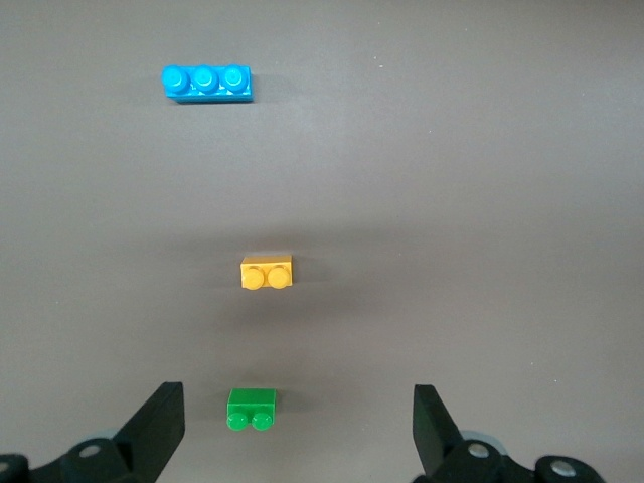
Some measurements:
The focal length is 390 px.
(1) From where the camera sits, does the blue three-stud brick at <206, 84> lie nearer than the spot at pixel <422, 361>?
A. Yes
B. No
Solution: A
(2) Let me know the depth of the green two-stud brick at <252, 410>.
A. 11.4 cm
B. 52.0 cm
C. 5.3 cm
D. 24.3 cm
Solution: B
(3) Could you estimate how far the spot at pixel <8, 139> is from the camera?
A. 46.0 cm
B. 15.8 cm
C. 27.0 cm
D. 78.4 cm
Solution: A
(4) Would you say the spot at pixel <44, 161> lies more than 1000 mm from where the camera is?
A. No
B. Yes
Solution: A
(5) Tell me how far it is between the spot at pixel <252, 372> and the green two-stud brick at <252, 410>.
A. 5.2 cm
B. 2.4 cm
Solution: A
